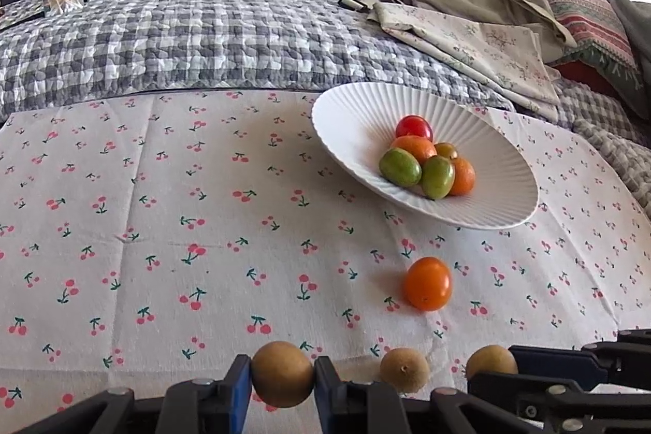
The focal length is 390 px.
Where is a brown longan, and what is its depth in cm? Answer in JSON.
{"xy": [282, 373], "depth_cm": 13.7}
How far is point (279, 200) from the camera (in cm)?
29.1
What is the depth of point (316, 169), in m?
0.317
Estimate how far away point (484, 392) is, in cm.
14.7
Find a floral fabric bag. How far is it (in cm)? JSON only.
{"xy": [469, 29], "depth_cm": 51.9}
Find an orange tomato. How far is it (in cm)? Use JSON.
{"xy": [428, 283], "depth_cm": 23.1}
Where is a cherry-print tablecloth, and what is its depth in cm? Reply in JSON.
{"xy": [133, 261], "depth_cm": 24.2}
